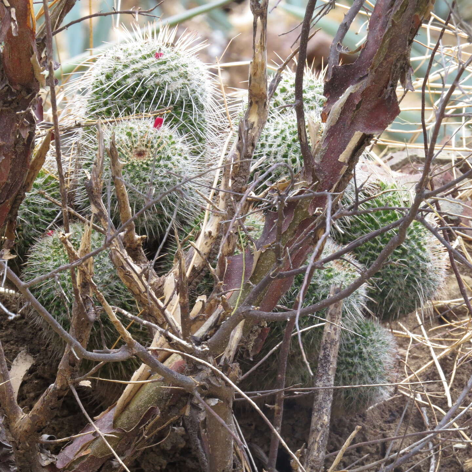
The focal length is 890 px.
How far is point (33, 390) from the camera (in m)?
0.608
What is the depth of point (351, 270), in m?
0.583
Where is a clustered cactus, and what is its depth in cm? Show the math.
Position in the image: (182, 210)
Edge pixels: (75, 109), (394, 344)
Size in pixels = √((394 − 75)² + (344 − 109)²) = 396 px
Physical size ≈ 26.5 cm
Depth = focal length × physical size ÷ size in pixels = 890 × 26.5 ÷ 396 = 59.6 cm
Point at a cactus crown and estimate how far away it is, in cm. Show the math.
Position in the image: (155, 82)
Edge pixels: (90, 68), (214, 97)
Size in pixels = √((214 − 90)² + (97 − 68)²) = 127 px
Physical size ≈ 9.1 cm
Depth = focal length × physical size ÷ size in pixels = 890 × 9.1 ÷ 127 = 63.8 cm
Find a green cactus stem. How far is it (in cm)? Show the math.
Position in the image: (404, 261)
Edge pixels: (364, 185), (418, 309)
Size in pixels = √((418 − 364)² + (309 − 185)²) = 135 px
Physical size ≈ 9.2 cm
Depth = focal length × physical size ÷ size in pixels = 890 × 9.2 ÷ 135 = 60.7 cm
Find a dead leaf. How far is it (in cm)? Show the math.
Position in the image: (20, 370)
Edge pixels: (13, 396), (26, 350)
Size in pixels = √((26 − 13)² + (396 − 350)²) = 48 px
Physical size ≈ 3.2 cm
Depth = focal length × physical size ÷ size in pixels = 890 × 3.2 ÷ 48 = 59.3 cm
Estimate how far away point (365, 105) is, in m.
0.455
